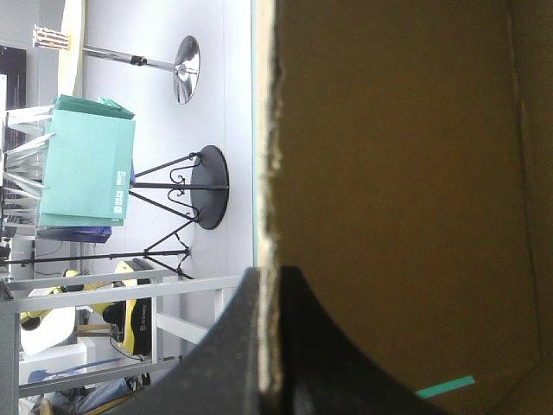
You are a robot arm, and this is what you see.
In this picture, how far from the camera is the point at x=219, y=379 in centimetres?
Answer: 6.7 cm
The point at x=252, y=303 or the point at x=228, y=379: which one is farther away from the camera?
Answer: the point at x=252, y=303
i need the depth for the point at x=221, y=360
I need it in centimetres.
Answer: 7.3 cm
